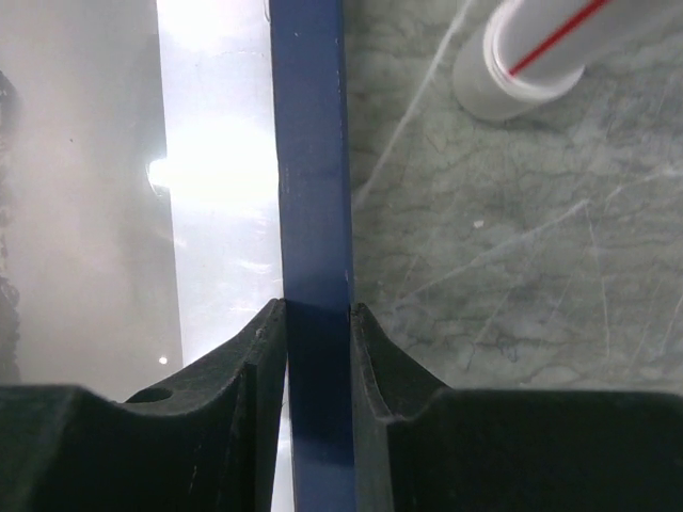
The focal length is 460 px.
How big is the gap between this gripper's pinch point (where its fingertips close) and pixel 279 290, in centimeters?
5.1

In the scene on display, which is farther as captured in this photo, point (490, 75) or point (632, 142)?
point (632, 142)

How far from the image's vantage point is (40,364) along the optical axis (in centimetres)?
19.8

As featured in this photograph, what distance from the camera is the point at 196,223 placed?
0.629 feet

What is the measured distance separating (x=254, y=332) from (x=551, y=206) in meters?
0.144

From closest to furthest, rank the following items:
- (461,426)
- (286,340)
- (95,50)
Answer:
1. (461,426)
2. (286,340)
3. (95,50)

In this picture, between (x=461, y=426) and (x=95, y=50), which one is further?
(x=95, y=50)

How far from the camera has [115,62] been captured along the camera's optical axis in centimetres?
18.2

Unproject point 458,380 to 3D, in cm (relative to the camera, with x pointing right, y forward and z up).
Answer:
(5.1, 20.3, -5.4)

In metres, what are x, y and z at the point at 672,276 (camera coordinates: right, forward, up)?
(0.142, 0.198, -0.009)

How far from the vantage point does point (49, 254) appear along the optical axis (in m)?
0.193

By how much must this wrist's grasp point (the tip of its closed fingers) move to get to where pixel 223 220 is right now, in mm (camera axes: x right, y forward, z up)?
(-41, 42, 33)

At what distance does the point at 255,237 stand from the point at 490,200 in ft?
0.327

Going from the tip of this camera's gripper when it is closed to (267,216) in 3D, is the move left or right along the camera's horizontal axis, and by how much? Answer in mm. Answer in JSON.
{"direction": "left", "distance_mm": 23}

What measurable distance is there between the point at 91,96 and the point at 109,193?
39 mm

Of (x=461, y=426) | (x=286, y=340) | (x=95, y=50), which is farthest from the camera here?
(x=95, y=50)

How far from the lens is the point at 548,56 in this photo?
0.117 m

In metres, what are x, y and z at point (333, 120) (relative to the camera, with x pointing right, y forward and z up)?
(-0.003, 0.143, 0.042)

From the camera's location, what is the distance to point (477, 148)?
0.193m

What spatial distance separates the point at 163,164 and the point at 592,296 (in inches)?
7.43

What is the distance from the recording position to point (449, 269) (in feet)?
0.650

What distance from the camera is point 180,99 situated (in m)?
0.184

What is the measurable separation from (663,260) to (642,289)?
1.5 cm

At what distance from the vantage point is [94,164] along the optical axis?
0.614ft

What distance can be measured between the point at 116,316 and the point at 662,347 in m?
0.236

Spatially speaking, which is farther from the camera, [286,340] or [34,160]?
[34,160]

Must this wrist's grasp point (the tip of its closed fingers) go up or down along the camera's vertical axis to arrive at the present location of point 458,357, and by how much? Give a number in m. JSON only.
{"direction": "down", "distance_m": 0.026}
